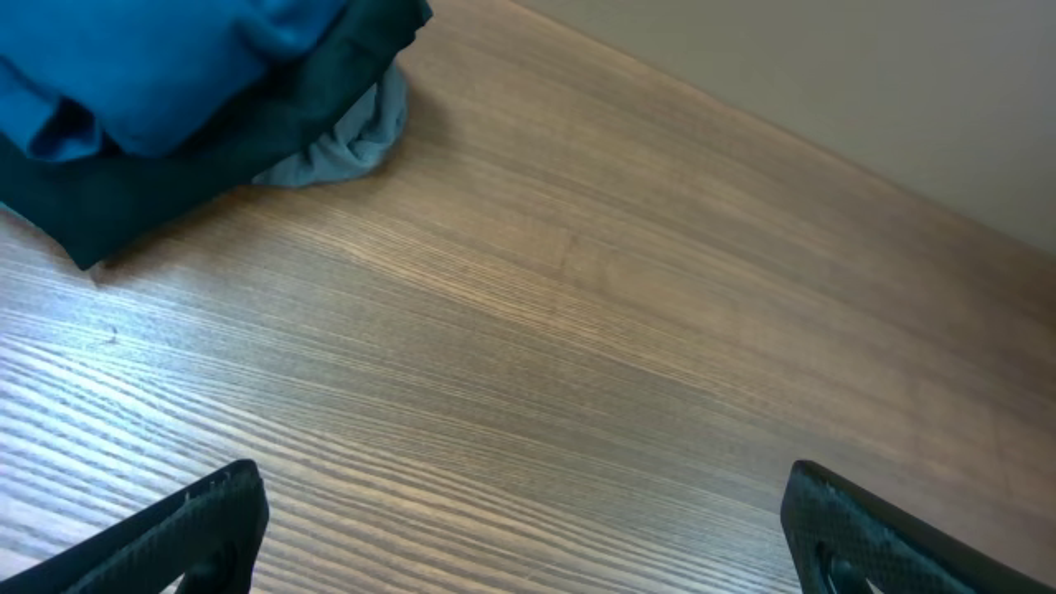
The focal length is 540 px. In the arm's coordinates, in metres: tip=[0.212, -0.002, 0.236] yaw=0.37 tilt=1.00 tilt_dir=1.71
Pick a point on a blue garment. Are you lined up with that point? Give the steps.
Blue garment: at (122, 68)
Where the gripper would land if lowered straight down: (381, 557)
Gap right in the image ≈ -0.161 m
Gap up in the image ≈ 0.203 m
Image right, in the arm's axes = (cos(yaw), sin(yaw)) = (cos(0.37), sin(0.37)) = (0.932, 0.362)
Image up, in the arm's axes = (-sin(yaw), cos(yaw)) = (-0.362, 0.932)
Move = gap right × image right + gap up × image up = -0.161 × (0.932, 0.362) + 0.203 × (-0.362, 0.932) = (-0.224, 0.131) m
New position = tip + move = (0.212, -0.002) + (-0.224, 0.131) = (-0.012, 0.129) m
Length of the move = √((-0.224)² + 0.131²) = 0.259 m
Lined up (within 0.02 m)? 0.259 ≥ 0.02, so no
